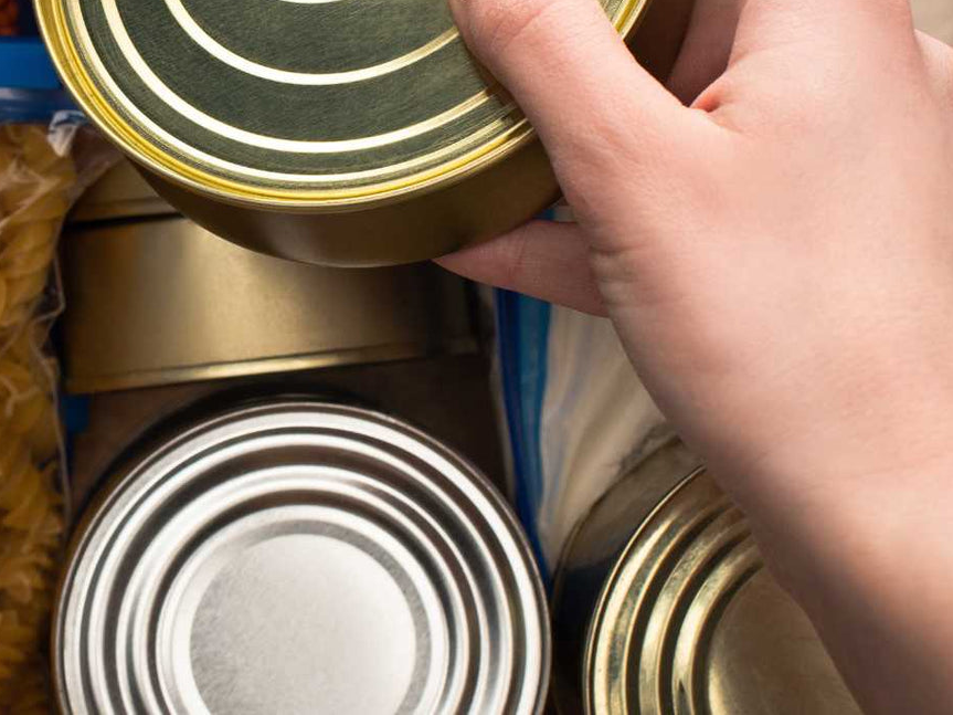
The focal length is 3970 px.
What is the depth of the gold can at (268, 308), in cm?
64.7
